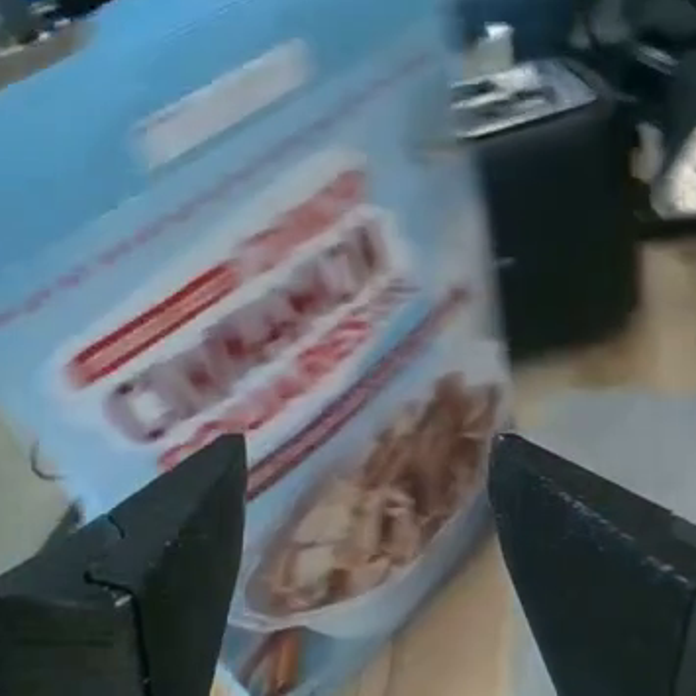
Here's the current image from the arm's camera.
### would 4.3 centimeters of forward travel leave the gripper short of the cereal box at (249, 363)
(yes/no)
Yes

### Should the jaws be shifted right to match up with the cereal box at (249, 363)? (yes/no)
No

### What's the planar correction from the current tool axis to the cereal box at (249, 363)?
Left by 3.1 centimeters, then down by 2.2 centimeters

